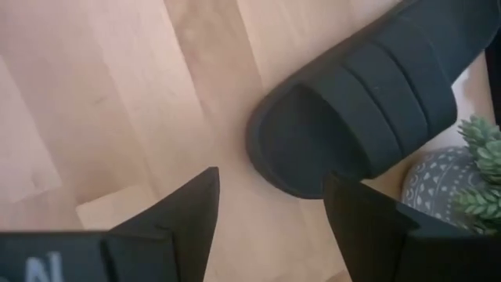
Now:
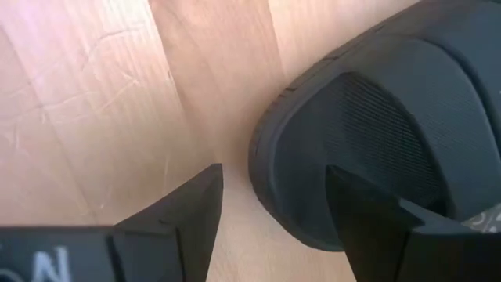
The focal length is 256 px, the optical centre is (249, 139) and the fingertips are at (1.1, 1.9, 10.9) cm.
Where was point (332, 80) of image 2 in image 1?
[290, 89]
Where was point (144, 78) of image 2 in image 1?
[181, 97]
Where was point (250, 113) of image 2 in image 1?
[243, 112]
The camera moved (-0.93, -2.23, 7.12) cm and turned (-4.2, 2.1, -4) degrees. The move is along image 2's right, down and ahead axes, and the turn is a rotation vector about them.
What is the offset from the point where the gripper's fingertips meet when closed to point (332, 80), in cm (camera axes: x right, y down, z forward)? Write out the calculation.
Match in image 1: (290, 89)
Lens distortion: small
Without the rotation = (290, 89) rotated by (4.2, -2.1, 4) degrees = (285, 72)
Shift in x = 285 - 332 = -47 px
Pixels from centre = 285 - 249 = 36 px
Depth = (focal length * move right - pixels from centre * move ahead) / shift = (256 * (-0.93) - 36 * 7.12) / (-47) = (-238.08 - 256.32) / (-47) = -494.4 / (-47) = 10.5 cm
Right of the camera = (x - centre x) * depth / focal length = (332 - 249) * 10.5 / 256 = 3.4 cm
Down from the camera = (y - centre y) * depth / focal length = (80 - 139) * 10.5 / 256 = -2.4 cm
Offset = (right, down, depth) - fingertips = (3.4, -2.4, 10.5) - (1.1, 1.9, 10.9) = (2.3, -4.3, -0.4) cm
Would the fingertips close on that exact spot? no
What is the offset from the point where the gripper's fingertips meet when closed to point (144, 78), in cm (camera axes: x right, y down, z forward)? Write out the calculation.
Match in image 1: (181, 97)
Lens distortion: small
Without the rotation = (181, 97) rotated by (4.2, -2.1, 4) degrees = (174, 72)
Shift in x = 174 - 144 = 30 px
Pixels from centre = 174 - 249 = -75 px
Depth = (focal length * move right - pixels from centre * move ahead) / shift = (256 * (-0.93) - (-75) * 7.12) / 30 = (-238.08 - (-534)) / 30 = 295.92 / 30 = 9.9 cm
Right of the camera = (x - centre x) * depth / focal length = (144 - 249) * 9.9 / 256 = -4.1 cm
Down from the camera = (y - centre y) * depth / focal length = (78 - 139) * 9.9 / 256 = -2.4 cm
Offset = (right, down, depth) - fingertips = (-4.1, -2.4, 9.9) - (1.1, 1.9, 10.9) = (-5.2, -4.3, -1.0) cm
Would the fingertips close on that exact spot? no
